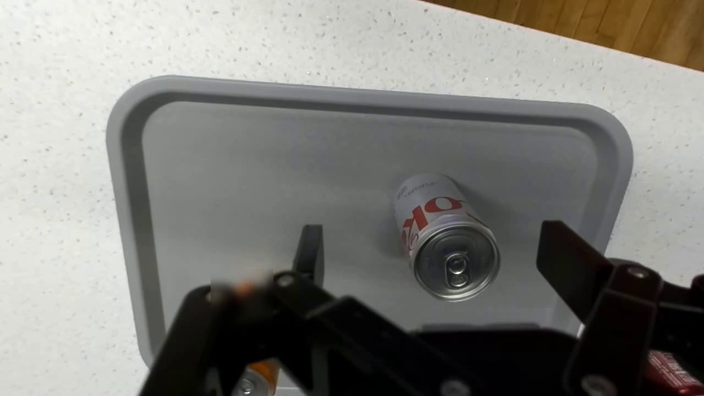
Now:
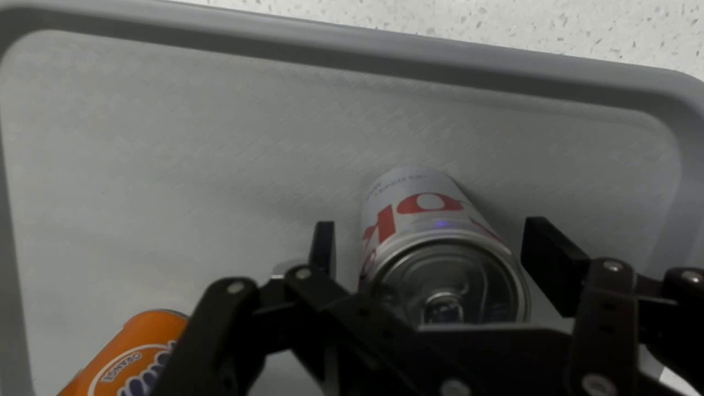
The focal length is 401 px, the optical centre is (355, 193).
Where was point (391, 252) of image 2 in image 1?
[427, 236]
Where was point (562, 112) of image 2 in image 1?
[520, 131]
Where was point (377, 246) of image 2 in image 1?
[418, 232]
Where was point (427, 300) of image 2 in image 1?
[447, 258]
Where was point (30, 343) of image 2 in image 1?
[166, 309]
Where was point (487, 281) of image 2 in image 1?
[477, 245]
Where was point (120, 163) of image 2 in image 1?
[228, 184]
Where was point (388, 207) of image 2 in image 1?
[418, 206]
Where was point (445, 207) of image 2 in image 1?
[452, 207]
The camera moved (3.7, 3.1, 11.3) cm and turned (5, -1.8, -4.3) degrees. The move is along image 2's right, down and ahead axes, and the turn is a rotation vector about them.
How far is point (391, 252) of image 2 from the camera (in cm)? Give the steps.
Match in image 1: (427, 236)
Lens distortion: small
With the camera's turn undone = (427, 236) rotated by (-5, 1.8, 4.3) degrees = (436, 278)
Shift in x = 436 - 391 = 45 px
Pixels from centre = 436 - 355 = 81 px
Depth = (focal length · move right - pixels from centre · move ahead) / shift = (401 · 3.7 - 81 · 11.3) / 45 = (1483.7 - 915.3) / 45 = 568.4 / 45 = 12.6 cm
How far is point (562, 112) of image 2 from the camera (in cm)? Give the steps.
Match in image 1: (520, 131)
Lens distortion: small
With the camera's turn undone = (520, 131) rotated by (-5, 1.8, 4.3) degrees = (536, 179)
Shift in y = 179 - 112 = 67 px
Pixels from centre = 179 - 193 = -14 px
Depth = (focal length · move down - pixels from centre · move ahead) / shift = (401 · 3.1 - (-14) · 11.3) / 67 = (1243.1 - (-158.2)) / 67 = 1401.3 / 67 = 20.9 cm
